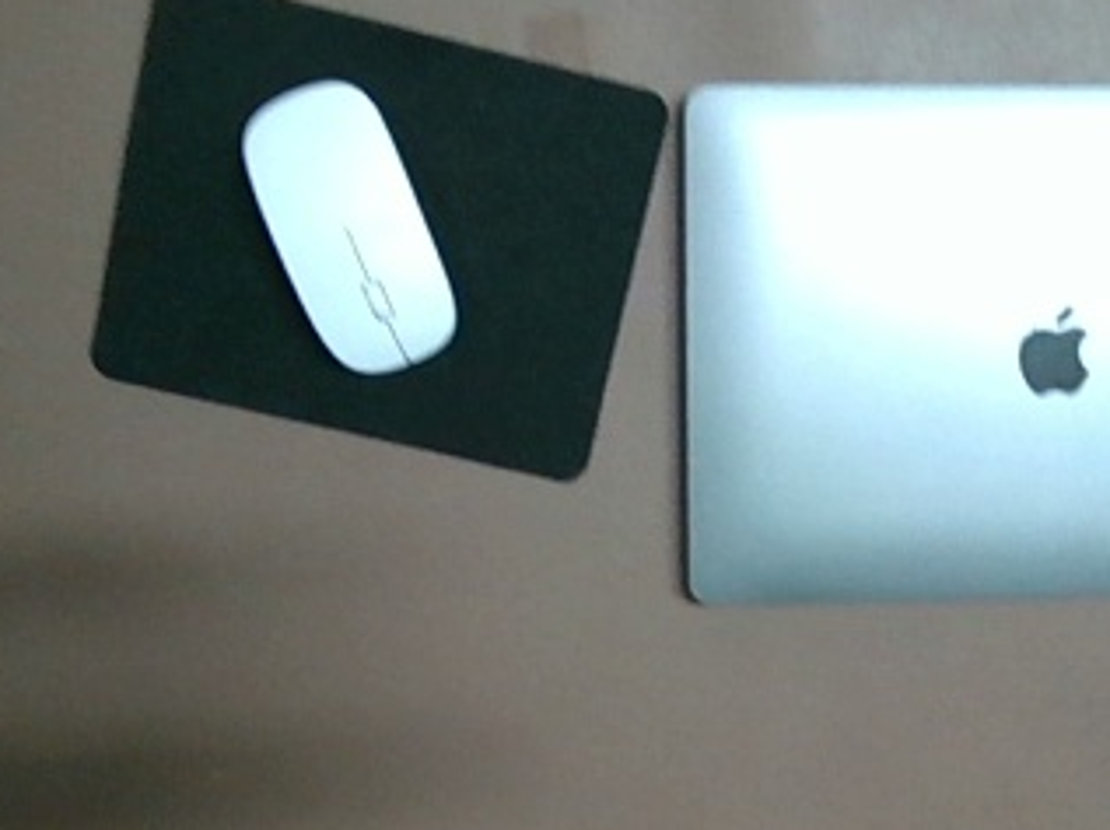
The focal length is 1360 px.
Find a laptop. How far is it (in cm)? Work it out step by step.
Position in the image: (1034, 341)
Edge pixels: (1048, 89), (1048, 593)
Span in the image = 593 - 89 = 504 px
Real span: about 20.9 cm
Distance = focal length * real span / span in the image = 1360 * 20.9 / 504 = 56.4 cm
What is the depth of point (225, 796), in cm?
58.3
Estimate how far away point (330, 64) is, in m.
0.534
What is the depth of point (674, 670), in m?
0.585
